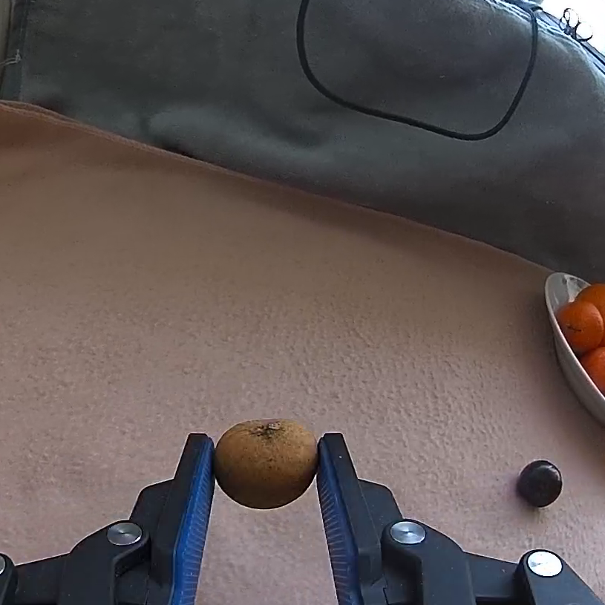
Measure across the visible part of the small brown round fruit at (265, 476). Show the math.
Real span ≈ 2.4 cm
Endpoints: (265, 419), (265, 509)
Span in the image = 509 - 419 = 90 px
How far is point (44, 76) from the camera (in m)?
0.242
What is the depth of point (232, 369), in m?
0.199
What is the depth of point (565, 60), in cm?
22.8
